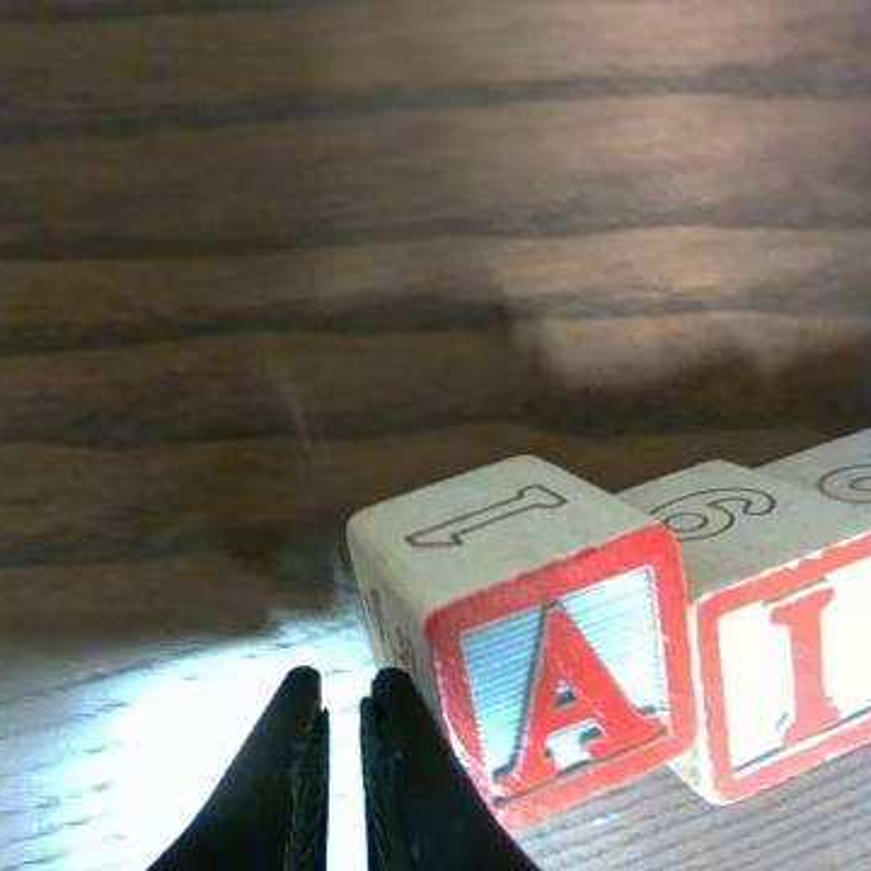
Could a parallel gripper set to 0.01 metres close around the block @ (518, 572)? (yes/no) No
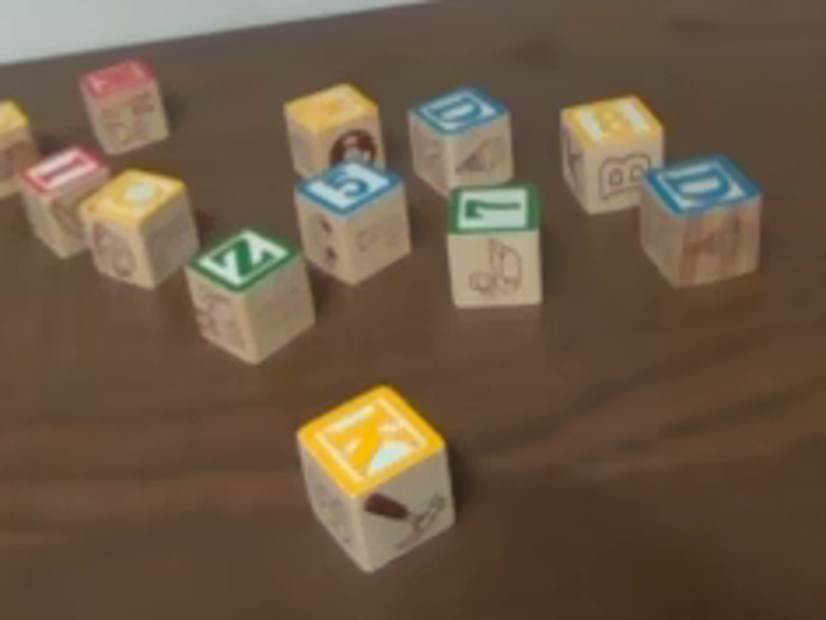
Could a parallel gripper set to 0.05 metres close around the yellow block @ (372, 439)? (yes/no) Yes
